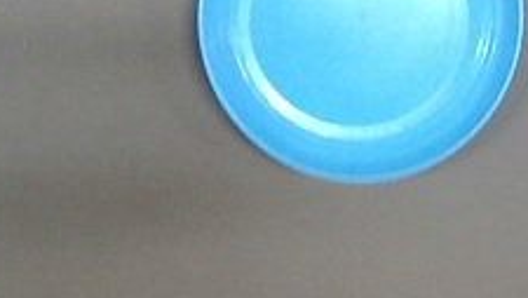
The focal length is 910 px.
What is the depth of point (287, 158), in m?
0.565
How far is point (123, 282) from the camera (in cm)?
59.8
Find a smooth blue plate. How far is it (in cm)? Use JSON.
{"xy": [360, 10], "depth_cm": 56.5}
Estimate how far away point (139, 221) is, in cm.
59.1
